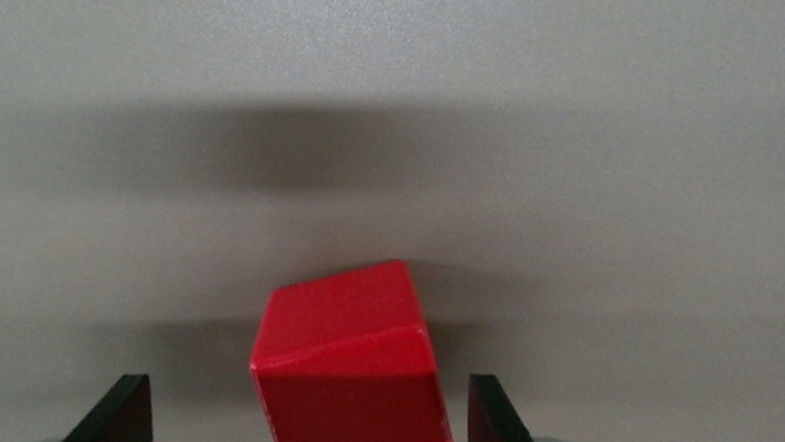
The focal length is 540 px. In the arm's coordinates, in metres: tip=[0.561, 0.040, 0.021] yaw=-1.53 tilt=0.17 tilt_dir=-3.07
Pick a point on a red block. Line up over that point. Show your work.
Red block: at (342, 359)
Where the gripper would land: (310, 387)
Error right in the picture ≈ 0.010 m
Error up in the picture ≈ 0.019 m
Picture right, in the arm's axes = (cos(yaw), sin(yaw)) = (cos(-1.53), sin(-1.53)) = (0.041, -0.999)
Picture up, in the arm's axes = (-sin(yaw), cos(yaw)) = (0.999, 0.041)
Move = error right · picture right + error up · picture up = 0.010 · (0.041, -0.999) + 0.019 · (0.999, 0.041) = (0.019, -0.009) m
Target = tip + move = (0.561, 0.040) + (0.019, -0.009) = (0.580, 0.031) m
Distance to move = √(0.019² + (-0.009)²) = 0.021 m
Already lined up (within 0.02 m)? 0.021 ≥ 0.02, so no
